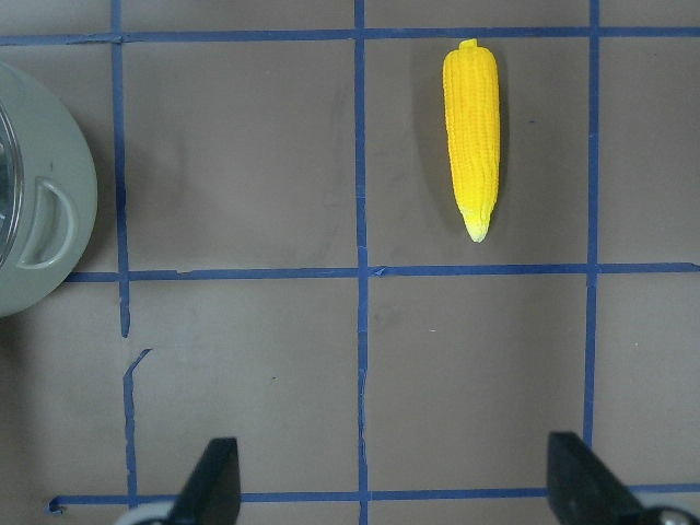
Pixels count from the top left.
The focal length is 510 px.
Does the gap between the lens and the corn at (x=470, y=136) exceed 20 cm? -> yes
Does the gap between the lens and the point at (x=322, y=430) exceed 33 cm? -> yes
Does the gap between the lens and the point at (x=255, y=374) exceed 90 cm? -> no
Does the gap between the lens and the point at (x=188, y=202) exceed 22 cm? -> yes
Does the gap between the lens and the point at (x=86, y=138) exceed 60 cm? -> no
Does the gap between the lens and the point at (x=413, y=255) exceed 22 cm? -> yes
